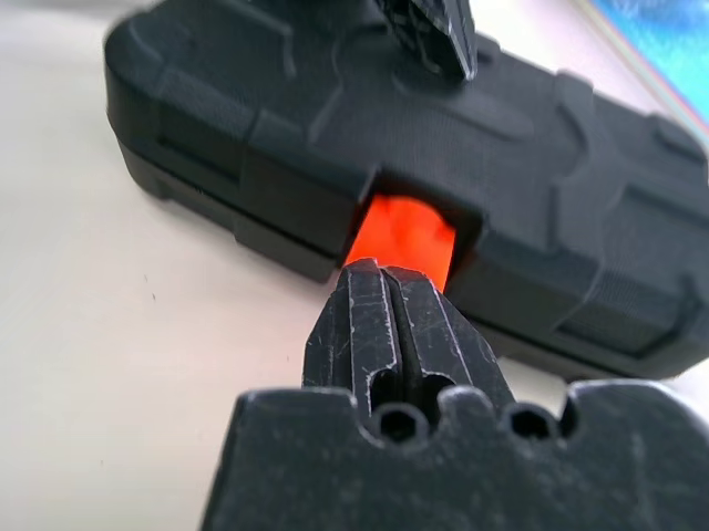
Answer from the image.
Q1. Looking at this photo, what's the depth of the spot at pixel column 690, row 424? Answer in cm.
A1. 4.8

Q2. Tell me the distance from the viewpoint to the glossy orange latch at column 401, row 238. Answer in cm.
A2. 12.1

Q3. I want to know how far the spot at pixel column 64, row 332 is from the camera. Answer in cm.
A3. 14.1

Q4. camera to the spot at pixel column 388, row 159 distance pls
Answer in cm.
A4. 13.1

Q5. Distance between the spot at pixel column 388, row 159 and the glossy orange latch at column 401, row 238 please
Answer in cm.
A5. 2.6

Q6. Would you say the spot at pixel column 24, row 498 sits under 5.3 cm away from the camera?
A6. no

